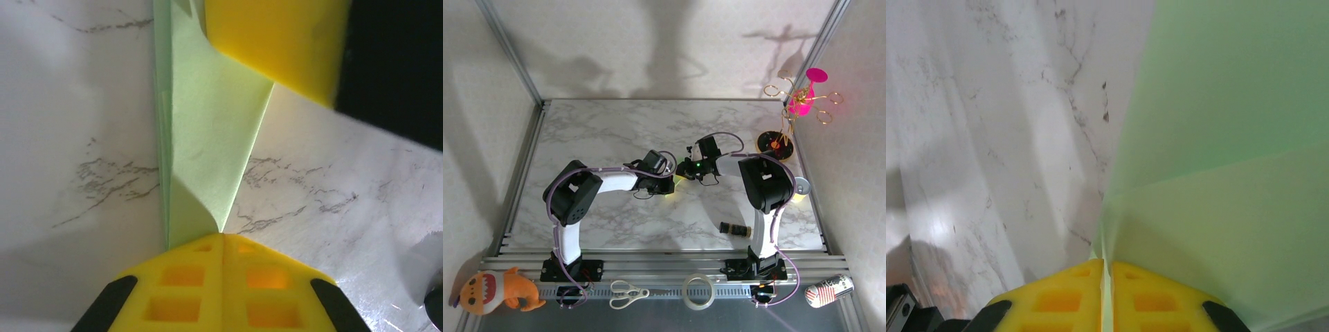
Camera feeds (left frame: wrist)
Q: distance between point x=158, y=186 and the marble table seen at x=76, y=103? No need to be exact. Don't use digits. Thirty millimetres.
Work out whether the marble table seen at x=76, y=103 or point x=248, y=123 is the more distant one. Point x=248, y=123.
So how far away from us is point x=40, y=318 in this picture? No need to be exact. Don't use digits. Sixty-seven millimetres.
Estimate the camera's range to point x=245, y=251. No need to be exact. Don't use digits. Seventy-seven millimetres.
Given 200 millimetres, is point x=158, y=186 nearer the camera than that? Yep.
